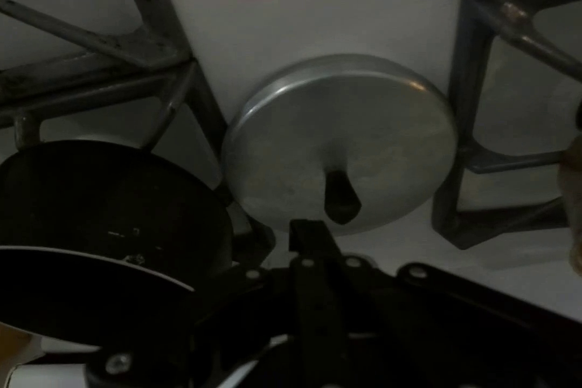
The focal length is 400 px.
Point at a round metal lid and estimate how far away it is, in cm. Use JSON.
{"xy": [376, 124], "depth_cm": 23.9}
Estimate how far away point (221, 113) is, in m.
0.274
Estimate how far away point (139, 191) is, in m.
0.233
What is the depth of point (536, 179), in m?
0.293
